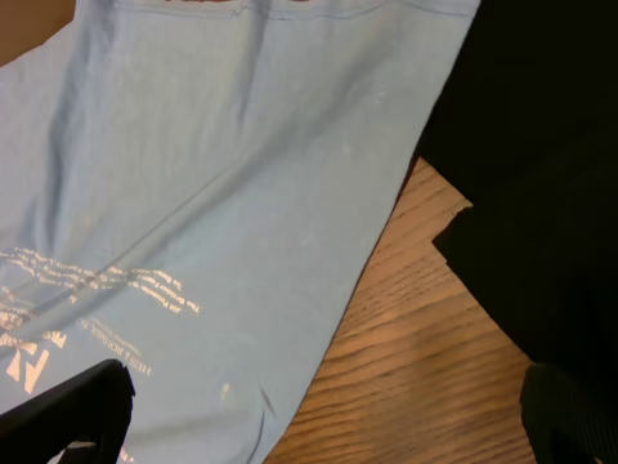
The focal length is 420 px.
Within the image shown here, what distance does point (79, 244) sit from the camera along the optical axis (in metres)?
0.37

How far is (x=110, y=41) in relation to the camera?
391 millimetres

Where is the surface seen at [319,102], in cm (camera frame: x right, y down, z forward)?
(0.8, -9.2, 29.7)

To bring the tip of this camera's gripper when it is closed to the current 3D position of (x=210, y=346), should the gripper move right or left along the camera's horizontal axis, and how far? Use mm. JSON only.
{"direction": "left", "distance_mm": 75}

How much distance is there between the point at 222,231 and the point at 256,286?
51 millimetres

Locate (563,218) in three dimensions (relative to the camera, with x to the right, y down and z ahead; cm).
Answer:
(14.1, -0.7, 22.4)

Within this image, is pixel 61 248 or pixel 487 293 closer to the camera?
pixel 487 293

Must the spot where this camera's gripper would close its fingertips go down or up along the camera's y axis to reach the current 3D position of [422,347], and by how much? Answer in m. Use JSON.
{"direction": "down", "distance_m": 0.035}

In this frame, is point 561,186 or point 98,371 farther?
point 561,186

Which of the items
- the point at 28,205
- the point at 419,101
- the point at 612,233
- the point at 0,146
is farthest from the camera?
the point at 0,146

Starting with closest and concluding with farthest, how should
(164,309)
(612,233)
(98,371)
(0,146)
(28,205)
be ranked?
(98,371), (612,233), (164,309), (28,205), (0,146)

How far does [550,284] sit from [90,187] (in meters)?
0.37

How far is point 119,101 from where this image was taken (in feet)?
1.24

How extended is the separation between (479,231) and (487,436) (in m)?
0.12

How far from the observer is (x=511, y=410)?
0.23m

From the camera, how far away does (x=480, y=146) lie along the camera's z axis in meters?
0.25

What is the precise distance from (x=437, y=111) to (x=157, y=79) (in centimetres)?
24.0

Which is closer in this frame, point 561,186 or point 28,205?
point 561,186

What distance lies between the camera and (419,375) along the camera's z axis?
248 millimetres

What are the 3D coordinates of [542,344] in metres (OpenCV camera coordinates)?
(0.128, 0.062, 0.222)

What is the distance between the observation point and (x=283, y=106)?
309mm

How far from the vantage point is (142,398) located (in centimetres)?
32.5

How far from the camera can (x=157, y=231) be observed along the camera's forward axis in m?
0.34

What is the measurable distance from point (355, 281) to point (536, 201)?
0.12 metres

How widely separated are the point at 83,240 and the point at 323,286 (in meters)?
0.23

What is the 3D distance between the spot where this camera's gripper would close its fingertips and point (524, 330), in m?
0.18

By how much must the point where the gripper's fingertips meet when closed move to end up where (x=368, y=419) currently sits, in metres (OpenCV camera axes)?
(0.034, 0.081, 0.162)
